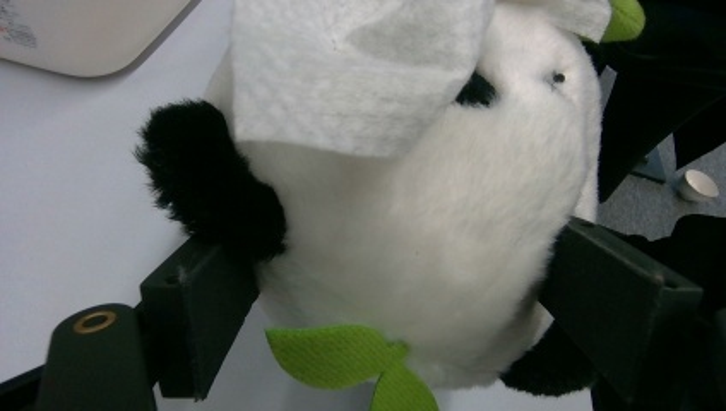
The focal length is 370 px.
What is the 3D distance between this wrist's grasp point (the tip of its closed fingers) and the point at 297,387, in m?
0.095

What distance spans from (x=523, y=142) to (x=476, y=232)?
20 millimetres

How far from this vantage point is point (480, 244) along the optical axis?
76 mm

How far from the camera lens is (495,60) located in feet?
0.253

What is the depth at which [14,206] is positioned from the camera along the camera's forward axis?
0.599 ft

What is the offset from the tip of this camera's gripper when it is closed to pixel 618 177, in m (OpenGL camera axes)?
(0.320, 0.044, -0.361)

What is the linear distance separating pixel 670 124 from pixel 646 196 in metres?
1.124

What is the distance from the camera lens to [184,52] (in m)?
0.259

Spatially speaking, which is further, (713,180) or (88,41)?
(713,180)

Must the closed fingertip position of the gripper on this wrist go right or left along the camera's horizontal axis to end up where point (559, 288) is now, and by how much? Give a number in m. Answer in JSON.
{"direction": "right", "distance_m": 0.032}

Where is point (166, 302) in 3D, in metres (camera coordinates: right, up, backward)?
(-0.035, -0.017, -0.066)

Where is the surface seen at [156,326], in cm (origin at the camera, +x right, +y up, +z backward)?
(-3.8, -2.2, -6.8)

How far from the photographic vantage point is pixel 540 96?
7.7 cm

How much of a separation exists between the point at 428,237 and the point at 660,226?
152.6 centimetres

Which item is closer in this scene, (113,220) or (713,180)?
(113,220)

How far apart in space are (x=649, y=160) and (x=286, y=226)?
1.717m

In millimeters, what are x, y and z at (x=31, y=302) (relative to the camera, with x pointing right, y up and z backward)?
(-145, -42, -162)

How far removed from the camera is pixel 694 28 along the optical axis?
341 millimetres

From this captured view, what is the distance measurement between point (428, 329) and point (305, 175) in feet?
0.141

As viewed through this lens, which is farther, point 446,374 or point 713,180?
point 713,180

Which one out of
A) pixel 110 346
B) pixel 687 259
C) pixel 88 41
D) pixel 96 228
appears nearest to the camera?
pixel 110 346

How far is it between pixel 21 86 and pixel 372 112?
0.858 feet

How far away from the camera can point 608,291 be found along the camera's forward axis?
0.211 feet

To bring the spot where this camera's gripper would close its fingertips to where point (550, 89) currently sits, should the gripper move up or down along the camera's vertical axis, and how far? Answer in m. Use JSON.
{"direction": "up", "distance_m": 0.032}

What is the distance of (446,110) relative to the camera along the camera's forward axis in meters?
0.072

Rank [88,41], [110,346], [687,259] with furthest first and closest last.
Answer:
[687,259] > [88,41] > [110,346]

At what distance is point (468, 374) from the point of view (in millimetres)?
93
